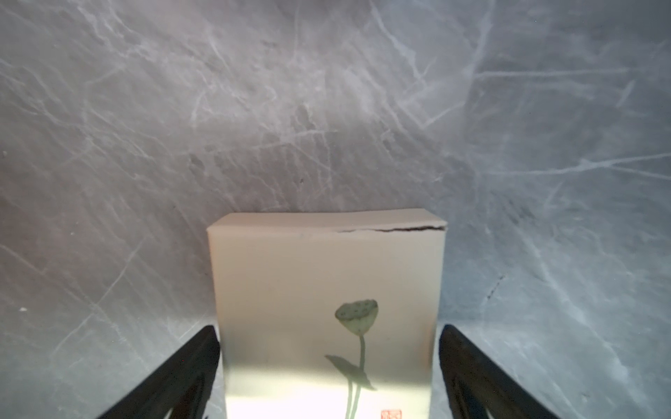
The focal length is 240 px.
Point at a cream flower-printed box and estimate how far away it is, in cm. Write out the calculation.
Pixel: (327, 284)
Endpoints: (217, 314), (436, 314)
Size in pixels = 436 - 217 = 219 px
Actual size ≈ 8.4 cm
Distance = focal length * actual size / size in pixels = 240 * 8.4 / 219 = 9.2 cm
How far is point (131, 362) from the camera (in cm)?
12.0
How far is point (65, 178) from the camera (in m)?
0.10
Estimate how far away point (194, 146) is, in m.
0.10
